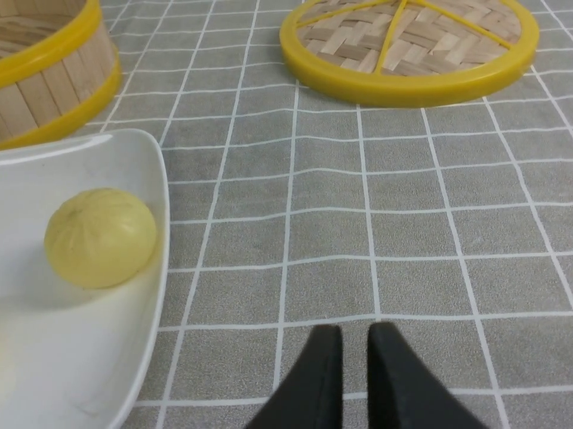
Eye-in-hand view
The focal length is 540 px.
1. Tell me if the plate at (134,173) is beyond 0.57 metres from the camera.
Nope
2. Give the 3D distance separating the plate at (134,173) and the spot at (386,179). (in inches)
Roughly 6.4 inches in a straight line.
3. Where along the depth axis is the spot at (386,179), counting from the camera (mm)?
Depth: 350 millimetres.
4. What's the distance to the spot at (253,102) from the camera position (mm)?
Depth: 443 millimetres.
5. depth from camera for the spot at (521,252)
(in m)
Close to 0.286 metres.
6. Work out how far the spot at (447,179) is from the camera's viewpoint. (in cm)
It's about 34.3 centimetres away.
